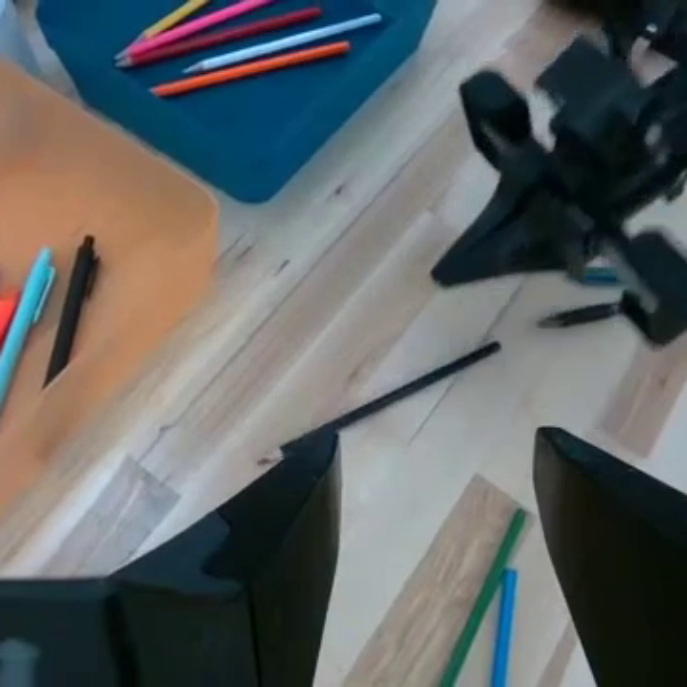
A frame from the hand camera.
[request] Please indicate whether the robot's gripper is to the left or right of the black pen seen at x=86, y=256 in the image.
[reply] Right.
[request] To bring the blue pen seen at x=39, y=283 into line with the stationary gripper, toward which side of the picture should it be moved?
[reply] Right.
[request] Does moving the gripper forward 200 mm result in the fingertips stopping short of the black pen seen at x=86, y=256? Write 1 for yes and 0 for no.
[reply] 1
